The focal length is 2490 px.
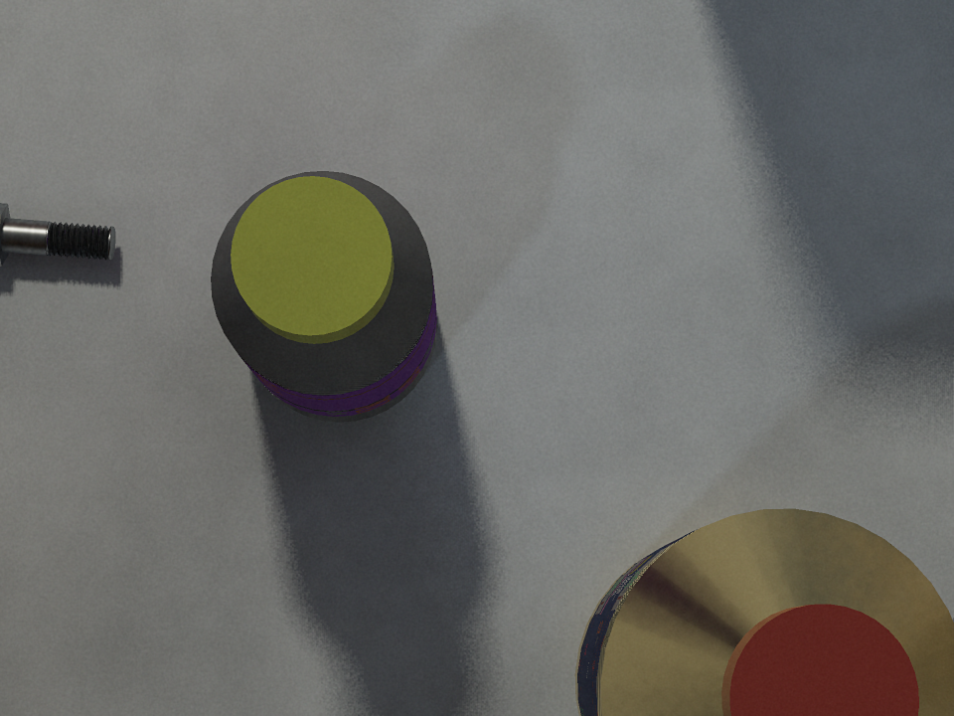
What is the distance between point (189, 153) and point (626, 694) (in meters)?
0.19

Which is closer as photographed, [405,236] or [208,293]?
[405,236]

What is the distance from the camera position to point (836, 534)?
1.445 feet

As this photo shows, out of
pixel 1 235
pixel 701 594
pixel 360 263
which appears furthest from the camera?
pixel 1 235

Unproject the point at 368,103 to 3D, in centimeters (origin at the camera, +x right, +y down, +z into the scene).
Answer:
(-2.5, -5.8, 57.1)

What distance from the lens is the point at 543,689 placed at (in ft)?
1.82

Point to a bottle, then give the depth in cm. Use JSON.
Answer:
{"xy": [327, 294], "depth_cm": 46.2}

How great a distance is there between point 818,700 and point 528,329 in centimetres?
18.7

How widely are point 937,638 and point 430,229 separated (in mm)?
179

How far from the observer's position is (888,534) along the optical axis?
56.0 centimetres

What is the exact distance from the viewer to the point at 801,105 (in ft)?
1.87

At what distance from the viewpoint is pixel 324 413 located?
54.2 centimetres

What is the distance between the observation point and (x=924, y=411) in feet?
1.85

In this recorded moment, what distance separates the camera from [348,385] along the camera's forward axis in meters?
0.49

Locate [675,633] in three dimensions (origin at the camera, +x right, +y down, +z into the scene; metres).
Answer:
(0.034, 0.047, 0.428)

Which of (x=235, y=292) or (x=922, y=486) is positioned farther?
(x=922, y=486)

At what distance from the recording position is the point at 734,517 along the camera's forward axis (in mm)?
446

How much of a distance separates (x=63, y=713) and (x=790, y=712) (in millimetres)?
217
